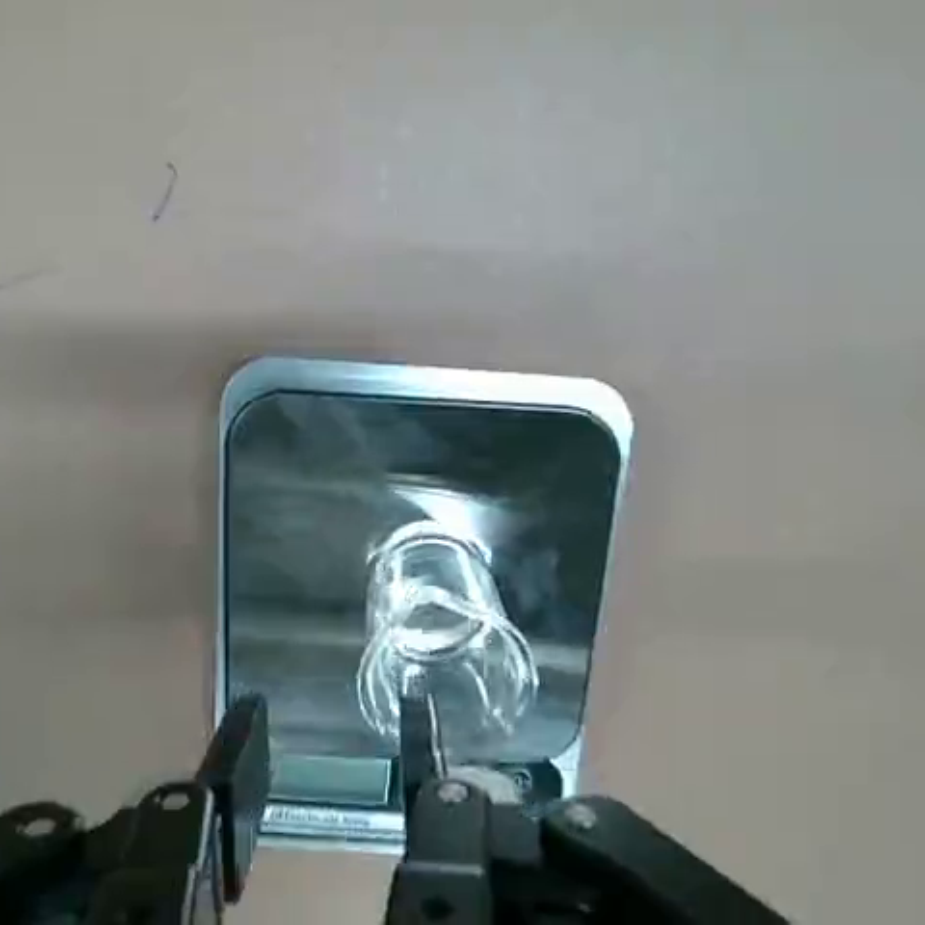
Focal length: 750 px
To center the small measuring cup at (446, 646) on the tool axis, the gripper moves 0.032 meters right and 0.023 meters down.
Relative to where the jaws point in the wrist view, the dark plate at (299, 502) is 0.029 meters up.
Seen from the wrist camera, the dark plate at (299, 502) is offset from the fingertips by 0.020 meters left.
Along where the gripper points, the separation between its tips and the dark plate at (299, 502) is 0.115 meters.
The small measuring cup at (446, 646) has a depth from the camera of 0.267 meters.
